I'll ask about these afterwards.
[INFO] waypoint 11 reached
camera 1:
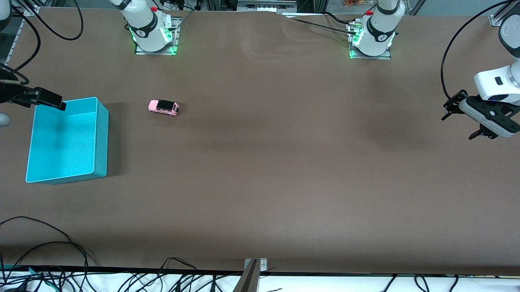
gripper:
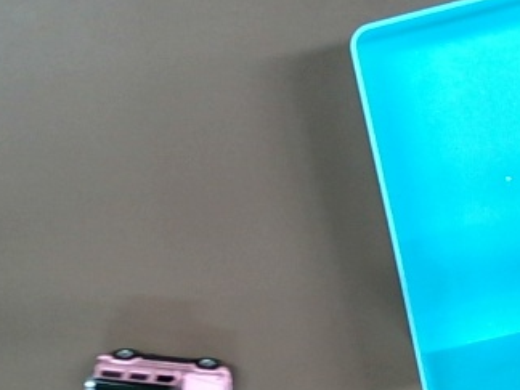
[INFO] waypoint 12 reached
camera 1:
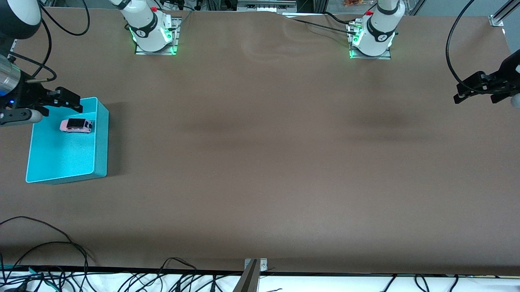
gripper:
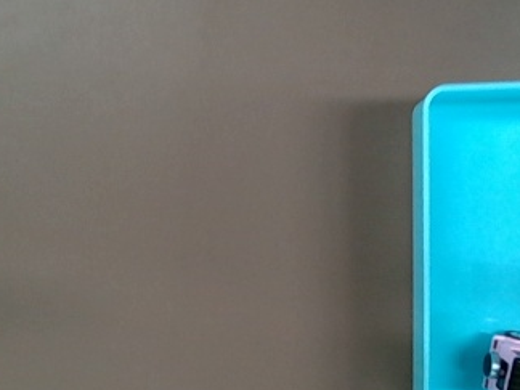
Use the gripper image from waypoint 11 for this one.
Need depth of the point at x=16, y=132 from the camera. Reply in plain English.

It's 22.1 in away.

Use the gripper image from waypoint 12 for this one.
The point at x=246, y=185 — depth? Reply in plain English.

Roughly 20.8 in.

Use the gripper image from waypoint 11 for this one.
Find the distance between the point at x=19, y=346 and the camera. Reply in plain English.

The camera is 23.8 in from the point at x=19, y=346.

